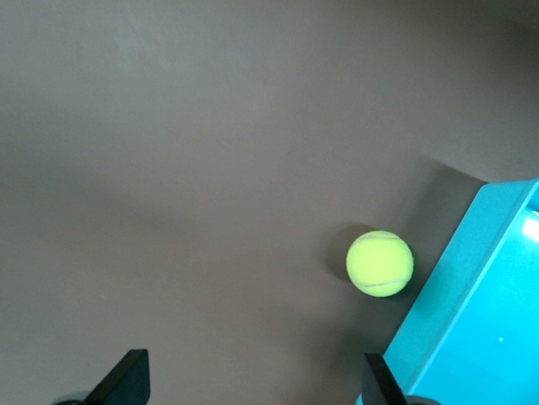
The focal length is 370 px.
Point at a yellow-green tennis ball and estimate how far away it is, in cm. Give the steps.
Location: (379, 259)
Edge pixels: (346, 263), (413, 263)
Span in the image = 413 − 346 = 67 px
Real span ≈ 6.4 cm
Depth = focal length × real span ÷ span in the image = 370 × 6.4 ÷ 67 = 35.3 cm
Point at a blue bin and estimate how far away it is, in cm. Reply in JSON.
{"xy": [485, 344], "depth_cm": 42.0}
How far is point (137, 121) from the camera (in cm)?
39.2
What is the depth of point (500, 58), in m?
0.369
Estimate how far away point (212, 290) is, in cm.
42.1
